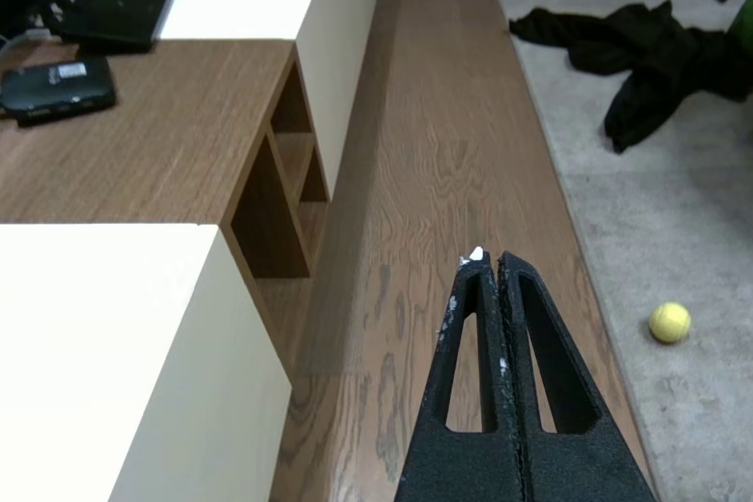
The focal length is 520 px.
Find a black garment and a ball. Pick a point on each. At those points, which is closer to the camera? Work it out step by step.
Black garment: pixel (683, 61), depth: about 133.5 cm
Ball: pixel (668, 318), depth: about 84.5 cm
Depths: 84.5 < 133.5
Answer: ball
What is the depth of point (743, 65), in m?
1.40
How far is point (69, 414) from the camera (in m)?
0.35
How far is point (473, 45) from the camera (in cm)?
157.2
